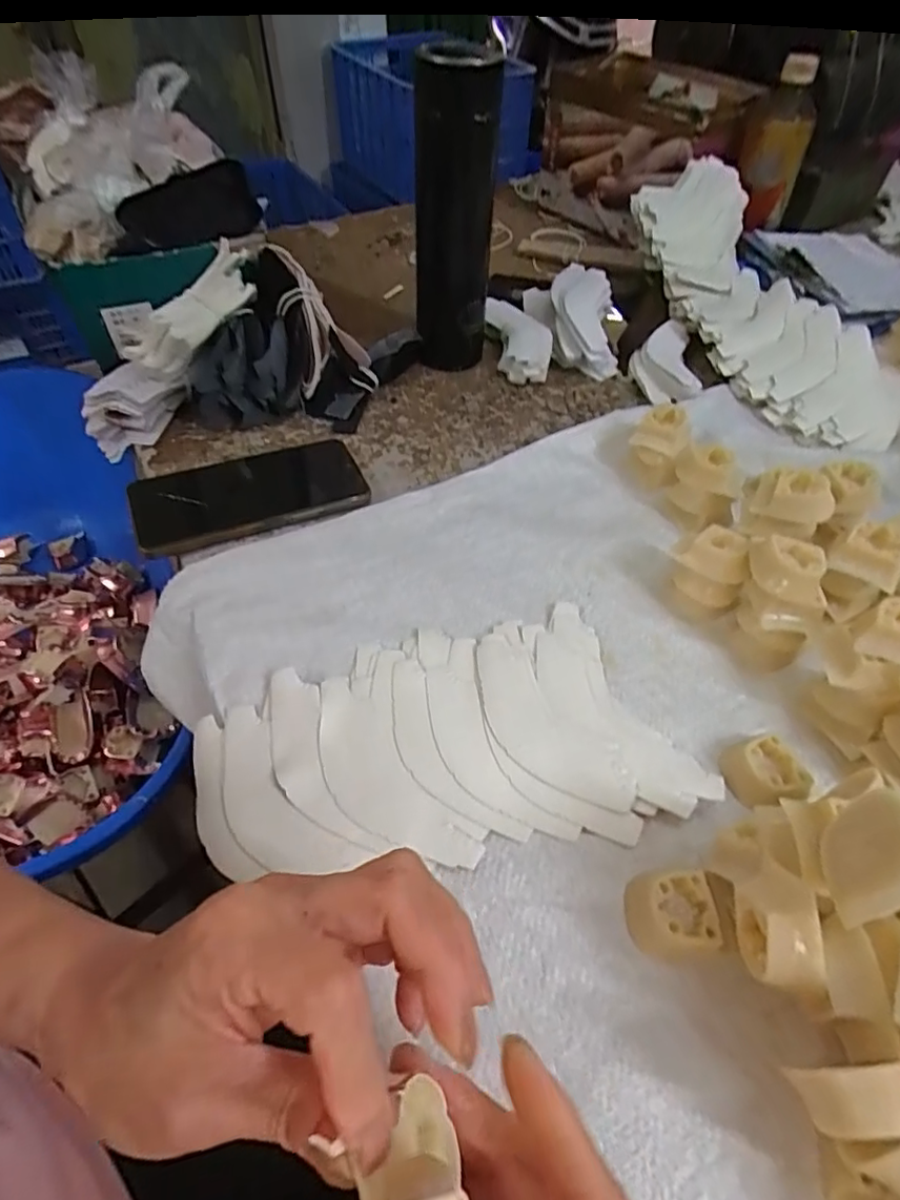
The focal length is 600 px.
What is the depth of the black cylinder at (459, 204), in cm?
51.9
